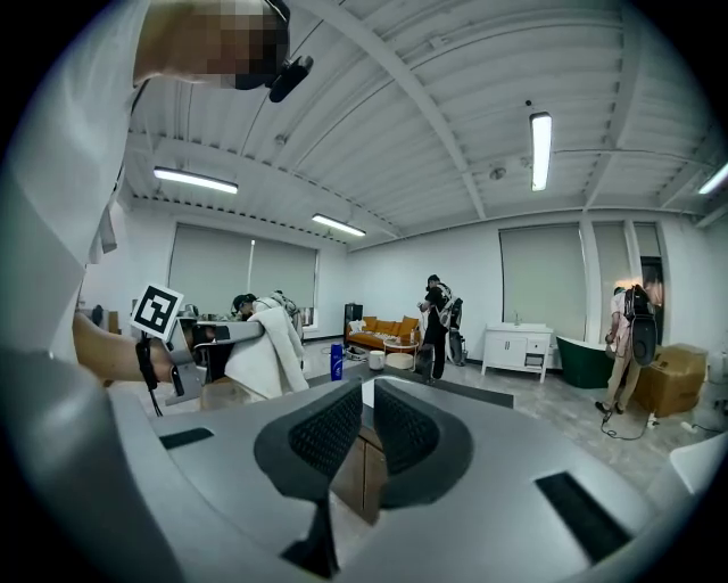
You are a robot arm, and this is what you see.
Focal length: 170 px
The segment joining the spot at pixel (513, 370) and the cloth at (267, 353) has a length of 363 centimetres.
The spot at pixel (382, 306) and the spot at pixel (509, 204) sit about 365 centimetres from each other.
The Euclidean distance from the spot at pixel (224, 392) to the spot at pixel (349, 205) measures 347 centimetres.
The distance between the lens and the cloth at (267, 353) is 25 centimetres.
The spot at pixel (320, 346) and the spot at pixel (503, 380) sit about 398 centimetres from each other.
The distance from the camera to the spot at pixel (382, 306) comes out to 458 centimetres.
